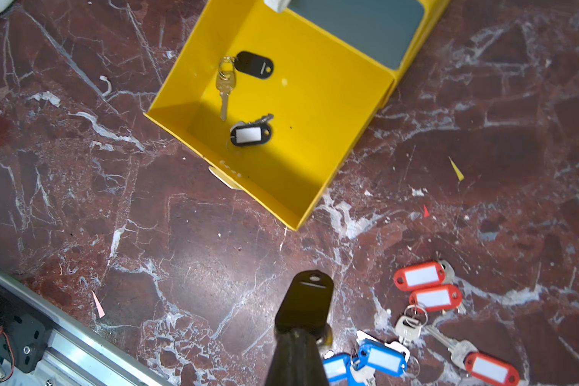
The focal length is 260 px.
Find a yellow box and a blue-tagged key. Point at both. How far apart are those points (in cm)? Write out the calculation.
Yellow box: pixel (326, 88), depth: about 28.2 cm
Blue-tagged key: pixel (377, 356), depth: about 26.3 cm
Gap across the image: about 26.8 cm
Depth gap = 28.2 - 26.3 = 1.9 cm
Straight-line distance = sqrt(gap across the image^2 + depth gap^2) = sqrt(26.8^2 + 1.9^2) = 26.9 cm
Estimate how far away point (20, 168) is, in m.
0.359
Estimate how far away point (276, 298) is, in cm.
29.3
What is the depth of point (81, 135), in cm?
34.2
